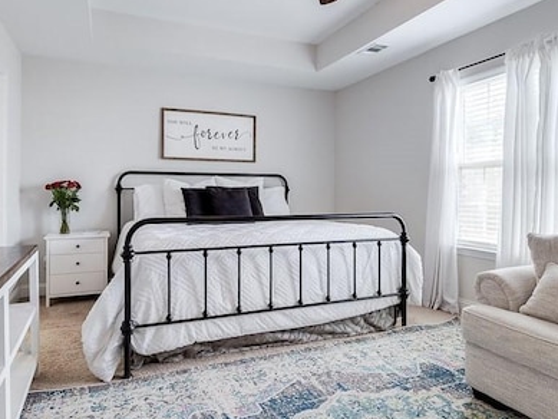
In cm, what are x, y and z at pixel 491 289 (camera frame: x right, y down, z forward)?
(107, 40, 206)

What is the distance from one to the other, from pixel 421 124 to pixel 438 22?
0.99 meters

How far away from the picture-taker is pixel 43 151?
381 cm

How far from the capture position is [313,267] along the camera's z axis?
269 centimetres

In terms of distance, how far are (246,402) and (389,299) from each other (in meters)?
1.49

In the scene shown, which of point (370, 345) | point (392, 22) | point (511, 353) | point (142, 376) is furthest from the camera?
point (392, 22)

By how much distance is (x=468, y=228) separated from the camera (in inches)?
138

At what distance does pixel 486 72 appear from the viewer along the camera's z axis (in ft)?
10.8

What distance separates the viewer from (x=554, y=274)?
1.87 m

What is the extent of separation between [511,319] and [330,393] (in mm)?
915

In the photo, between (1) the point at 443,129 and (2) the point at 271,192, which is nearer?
(1) the point at 443,129

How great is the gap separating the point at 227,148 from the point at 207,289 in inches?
98.9

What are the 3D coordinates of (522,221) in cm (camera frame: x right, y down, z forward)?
(174, 9, 291)

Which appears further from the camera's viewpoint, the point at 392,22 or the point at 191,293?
the point at 392,22

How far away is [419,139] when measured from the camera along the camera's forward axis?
3900 millimetres

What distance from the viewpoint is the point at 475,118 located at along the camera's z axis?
346 centimetres

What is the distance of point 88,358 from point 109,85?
117 inches

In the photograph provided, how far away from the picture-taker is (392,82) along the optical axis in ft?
13.9

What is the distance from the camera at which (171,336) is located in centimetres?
226

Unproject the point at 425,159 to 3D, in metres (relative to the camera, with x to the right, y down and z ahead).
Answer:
(1.38, -0.47, 3.83)

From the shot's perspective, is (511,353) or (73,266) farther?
(73,266)

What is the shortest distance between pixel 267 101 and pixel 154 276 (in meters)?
3.13

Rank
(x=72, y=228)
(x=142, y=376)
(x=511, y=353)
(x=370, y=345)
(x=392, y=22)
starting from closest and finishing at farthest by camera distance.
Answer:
(x=511, y=353)
(x=142, y=376)
(x=370, y=345)
(x=392, y=22)
(x=72, y=228)
